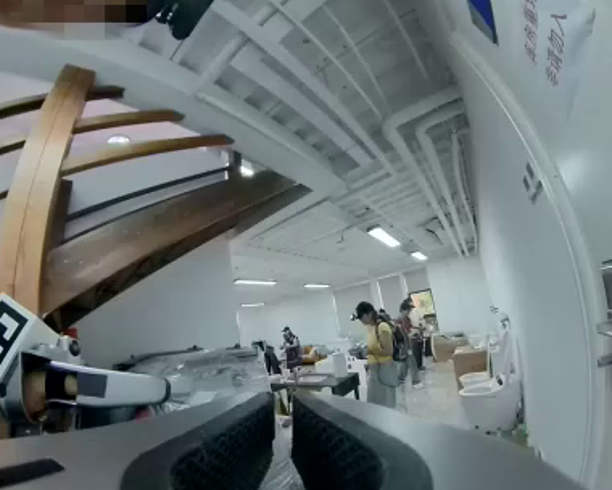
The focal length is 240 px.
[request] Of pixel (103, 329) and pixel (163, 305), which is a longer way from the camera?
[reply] pixel (163, 305)
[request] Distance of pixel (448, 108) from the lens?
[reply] 1.39 m
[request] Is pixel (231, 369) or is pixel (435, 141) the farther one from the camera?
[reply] pixel (435, 141)
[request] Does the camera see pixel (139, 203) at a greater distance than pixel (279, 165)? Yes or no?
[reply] yes
